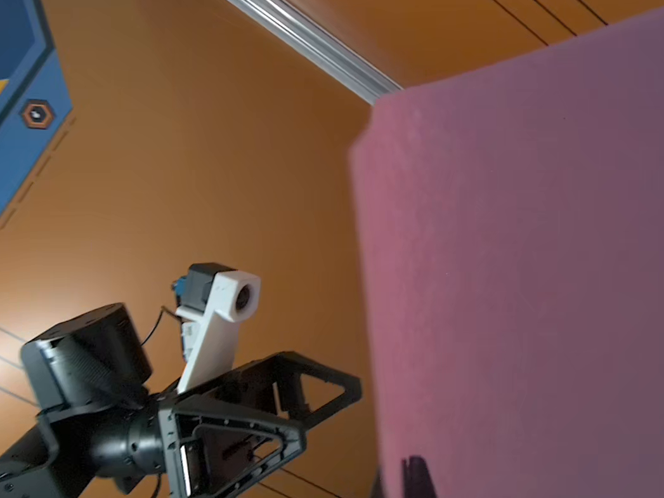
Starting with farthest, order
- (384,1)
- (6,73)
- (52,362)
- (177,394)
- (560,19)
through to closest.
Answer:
(6,73) > (384,1) > (560,19) > (52,362) > (177,394)

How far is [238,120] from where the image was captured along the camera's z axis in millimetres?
763

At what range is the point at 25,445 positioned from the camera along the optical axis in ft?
1.225

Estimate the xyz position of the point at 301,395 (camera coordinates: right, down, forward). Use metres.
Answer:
(-0.023, 0.119, 0.385)

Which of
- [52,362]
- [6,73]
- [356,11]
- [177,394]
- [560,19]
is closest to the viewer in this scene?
[177,394]

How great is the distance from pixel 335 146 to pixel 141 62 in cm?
33.3

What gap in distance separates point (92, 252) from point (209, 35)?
38.2cm

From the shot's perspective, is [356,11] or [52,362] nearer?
[52,362]

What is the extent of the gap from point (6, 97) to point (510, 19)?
745 millimetres

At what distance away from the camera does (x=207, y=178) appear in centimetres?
76.2

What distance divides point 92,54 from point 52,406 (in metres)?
0.574

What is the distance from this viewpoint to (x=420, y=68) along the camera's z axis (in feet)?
2.115

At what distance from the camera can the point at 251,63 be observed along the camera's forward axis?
2.497ft

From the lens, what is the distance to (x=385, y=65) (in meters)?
0.708

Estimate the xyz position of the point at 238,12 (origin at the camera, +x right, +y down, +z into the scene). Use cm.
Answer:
(-15.3, -37.8, 75.7)

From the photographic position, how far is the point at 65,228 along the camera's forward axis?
0.750 metres

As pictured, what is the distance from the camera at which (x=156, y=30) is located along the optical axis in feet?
2.459

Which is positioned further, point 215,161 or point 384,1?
point 215,161

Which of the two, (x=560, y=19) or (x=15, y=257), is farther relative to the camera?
(x=15, y=257)

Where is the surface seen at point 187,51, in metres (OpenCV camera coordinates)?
(-0.233, -0.309, 0.754)

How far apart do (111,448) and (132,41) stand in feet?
2.021

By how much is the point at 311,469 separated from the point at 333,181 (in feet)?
1.577

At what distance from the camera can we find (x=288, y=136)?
2.524 ft
